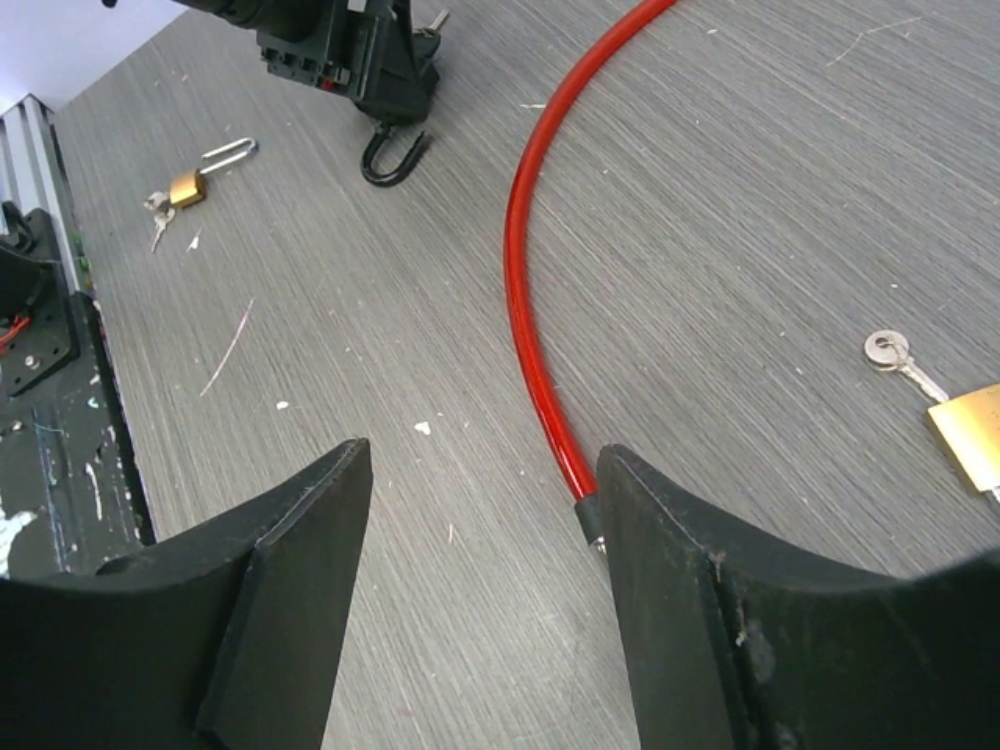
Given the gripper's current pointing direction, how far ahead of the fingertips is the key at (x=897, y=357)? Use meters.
Approx. 0.113 meters.
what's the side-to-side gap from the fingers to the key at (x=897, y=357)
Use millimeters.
195 millimeters right or so.
